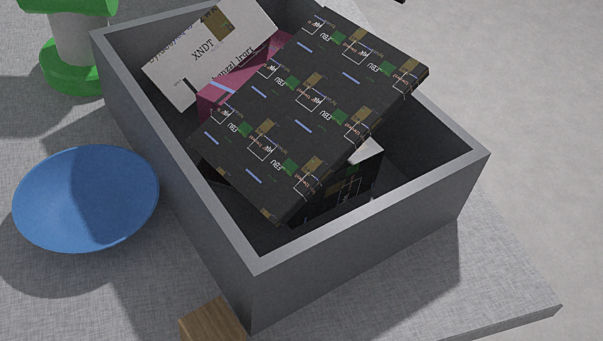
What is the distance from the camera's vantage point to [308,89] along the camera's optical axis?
580 mm

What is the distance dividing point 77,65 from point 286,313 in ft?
1.50

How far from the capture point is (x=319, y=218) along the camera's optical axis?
0.65m

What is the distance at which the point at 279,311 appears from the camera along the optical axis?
542 millimetres

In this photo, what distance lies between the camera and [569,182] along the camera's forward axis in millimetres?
1626

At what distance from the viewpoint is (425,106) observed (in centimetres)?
62.5

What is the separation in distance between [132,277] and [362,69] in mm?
332

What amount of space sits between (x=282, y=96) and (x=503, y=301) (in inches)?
13.24

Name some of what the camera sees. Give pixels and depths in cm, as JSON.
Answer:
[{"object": "bowl", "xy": [85, 199], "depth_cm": 63.3}, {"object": "box", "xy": [208, 50], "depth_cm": 64.8}, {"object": "book", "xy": [306, 113], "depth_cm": 56.8}]

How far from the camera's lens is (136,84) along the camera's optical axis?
1.975 ft

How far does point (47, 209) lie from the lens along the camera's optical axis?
61.2 cm

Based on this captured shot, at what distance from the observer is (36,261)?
578mm

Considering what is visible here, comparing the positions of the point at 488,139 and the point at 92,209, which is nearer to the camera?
the point at 92,209

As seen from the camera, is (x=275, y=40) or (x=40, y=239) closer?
(x=40, y=239)

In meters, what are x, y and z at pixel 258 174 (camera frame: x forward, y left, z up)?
(0.551, 0.044, -0.004)

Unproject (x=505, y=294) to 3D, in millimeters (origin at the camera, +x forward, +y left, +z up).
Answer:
(606, -231, -141)

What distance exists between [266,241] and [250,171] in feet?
0.34

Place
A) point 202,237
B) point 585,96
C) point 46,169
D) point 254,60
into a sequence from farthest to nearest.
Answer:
point 585,96, point 254,60, point 46,169, point 202,237
